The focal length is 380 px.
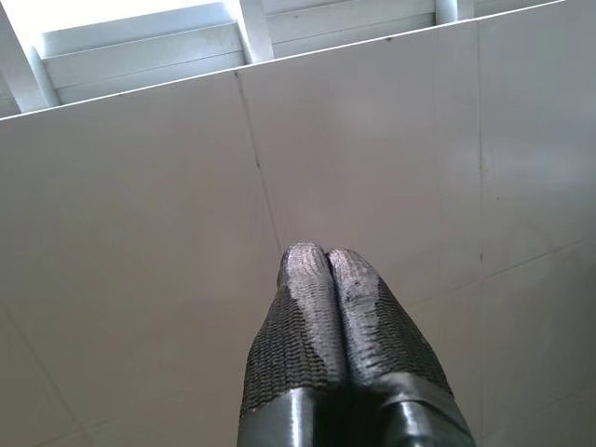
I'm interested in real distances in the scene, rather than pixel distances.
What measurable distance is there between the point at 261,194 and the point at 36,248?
152 mm

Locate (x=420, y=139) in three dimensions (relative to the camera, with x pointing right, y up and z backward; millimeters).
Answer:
(96, 67, -300)

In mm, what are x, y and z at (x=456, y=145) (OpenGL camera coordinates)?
(130, 65, -312)

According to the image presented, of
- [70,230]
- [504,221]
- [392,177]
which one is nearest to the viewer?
[70,230]

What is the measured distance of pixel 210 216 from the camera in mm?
272

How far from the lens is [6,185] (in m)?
0.230

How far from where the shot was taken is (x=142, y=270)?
0.271m

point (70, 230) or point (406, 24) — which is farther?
point (406, 24)

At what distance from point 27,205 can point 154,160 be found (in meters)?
0.082

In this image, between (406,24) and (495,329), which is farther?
(495,329)

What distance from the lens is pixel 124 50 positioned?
0.290 meters

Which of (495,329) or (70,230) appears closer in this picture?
(70,230)

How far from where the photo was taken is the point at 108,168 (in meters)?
0.242

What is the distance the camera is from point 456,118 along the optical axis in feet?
0.995

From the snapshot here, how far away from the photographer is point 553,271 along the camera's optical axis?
15.68 inches

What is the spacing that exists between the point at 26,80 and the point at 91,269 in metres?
0.134

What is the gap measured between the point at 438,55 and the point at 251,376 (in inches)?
11.36

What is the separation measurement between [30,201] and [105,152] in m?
0.056

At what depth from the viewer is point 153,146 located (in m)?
0.245

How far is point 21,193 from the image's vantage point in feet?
0.765

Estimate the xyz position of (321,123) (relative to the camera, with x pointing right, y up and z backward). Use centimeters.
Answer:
(1.6, 7.2, -27.2)

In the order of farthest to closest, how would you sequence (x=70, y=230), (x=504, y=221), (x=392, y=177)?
(x=504, y=221) > (x=392, y=177) > (x=70, y=230)

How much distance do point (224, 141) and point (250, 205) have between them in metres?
0.050
